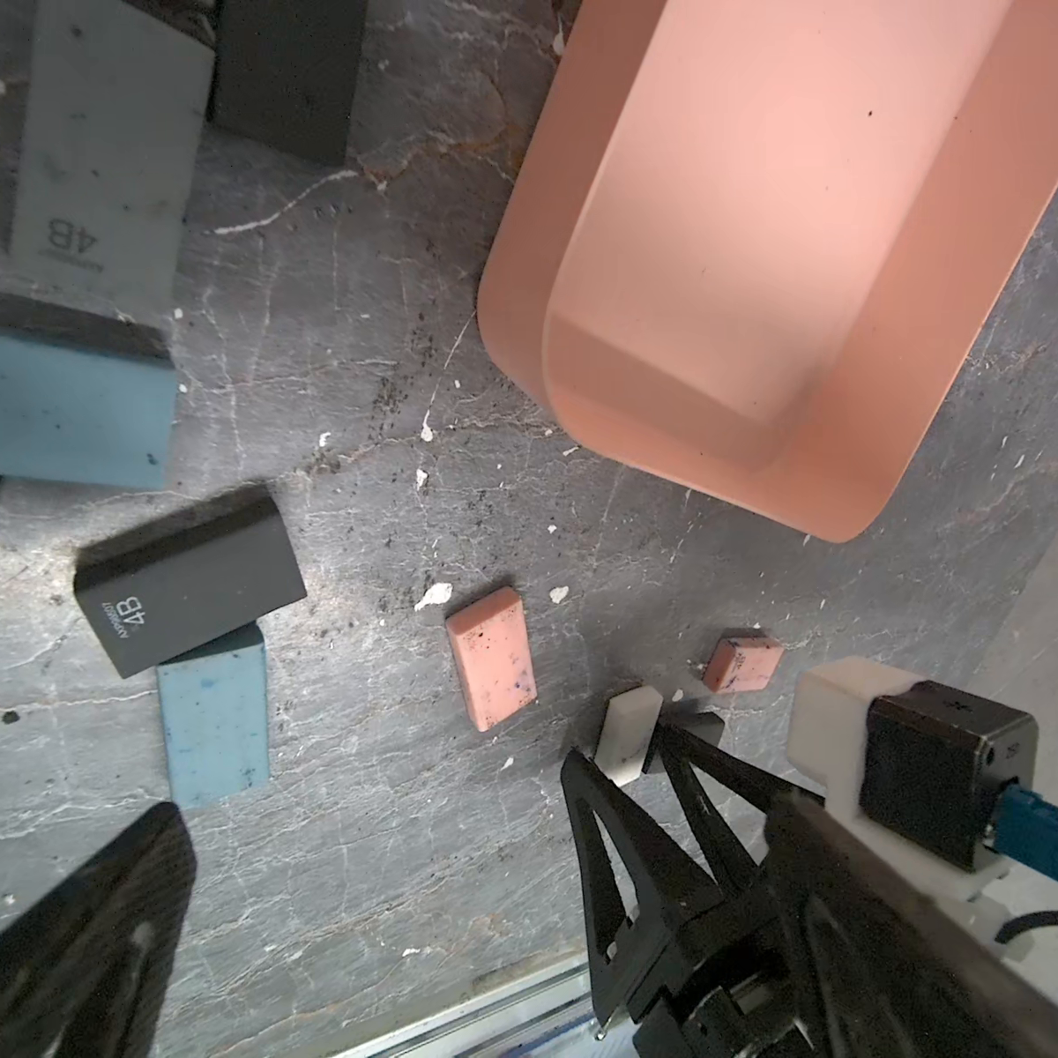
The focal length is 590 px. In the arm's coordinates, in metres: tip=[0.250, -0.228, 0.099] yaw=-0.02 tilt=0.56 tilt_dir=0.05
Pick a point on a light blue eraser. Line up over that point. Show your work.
Light blue eraser: at (211, 681)
Going straight down, the gripper lands at: (316, 586)
Offset right in the picture: about -0.031 m
Offset up in the picture: about -0.011 m
Picture right, in the arm's axes = (cos(yaw), sin(yaw)) = (cos(-0.02), sin(-0.02)) = (1.000, -0.020)
Picture up, in the arm's axes = (-sin(yaw), cos(yaw)) = (0.020, 1.000)
Move = offset right * picture right + offset up * picture up = -0.031 * (1.000, -0.020) + (-0.011) * (0.020, 1.000) = (-0.031, -0.010) m
Target = tip + move = (0.250, -0.228) + (-0.031, -0.010) = (0.219, -0.238) m
Distance to move = sqrt((-0.031)^2 + (-0.010)^2) = 0.033 m
Lined up to begin with (within 0.02 m)? 0.033 >= 0.02, so no
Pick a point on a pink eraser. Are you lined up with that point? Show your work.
Pink eraser: at (487, 629)
Going straight down, the gripper lands at: (316, 586)
Offset right in the picture: about 0.049 m
Offset up in the picture: about -0.025 m
Picture right, in the arm's axes = (cos(yaw), sin(yaw)) = (cos(-0.02), sin(-0.02)) = (1.000, -0.020)
Picture up, in the arm's axes = (-sin(yaw), cos(yaw)) = (0.020, 1.000)
Move = offset right * picture right + offset up * picture up = 0.049 * (1.000, -0.020) + (-0.025) * (0.020, 1.000) = (0.049, -0.026) m
Target = tip + move = (0.250, -0.228) + (0.049, -0.026) = (0.299, -0.254) m
Distance to move = sqrt(0.049^2 + (-0.026)^2) = 0.055 m
Lined up (within 0.02 m)? 0.055 >= 0.02, so no
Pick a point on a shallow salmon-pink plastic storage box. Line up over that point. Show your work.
Shallow salmon-pink plastic storage box: at (793, 174)
Going straight down, the gripper lands at: (316, 586)
Offset right in the picture: about 0.162 m
Offset up in the picture: about 0.097 m
Picture right, in the arm's axes = (cos(yaw), sin(yaw)) = (cos(-0.02), sin(-0.02)) = (1.000, -0.020)
Picture up, in the arm's axes = (-sin(yaw), cos(yaw)) = (0.020, 1.000)
Move = offset right * picture right + offset up * picture up = 0.162 * (1.000, -0.020) + 0.097 * (0.020, 1.000) = (0.164, 0.094) m
Target = tip + move = (0.250, -0.228) + (0.164, 0.094) = (0.414, -0.134) m
Distance to move = sqrt(0.164^2 + 0.094^2) = 0.189 m
Lined up to begin with (within 0.02 m)? 0.189 >= 0.02, so no
